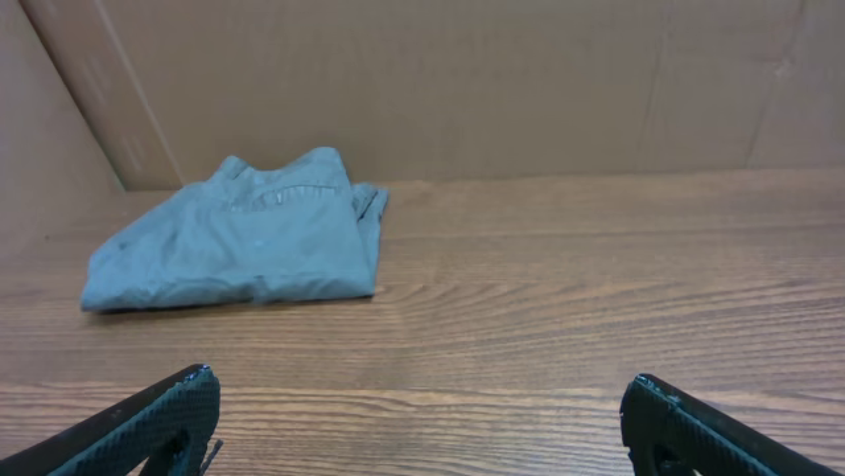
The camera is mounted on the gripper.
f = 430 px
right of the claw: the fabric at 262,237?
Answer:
no
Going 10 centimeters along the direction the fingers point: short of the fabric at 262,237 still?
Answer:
yes
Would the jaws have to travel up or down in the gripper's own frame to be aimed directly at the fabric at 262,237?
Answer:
down
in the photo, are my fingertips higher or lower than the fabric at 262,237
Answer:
lower
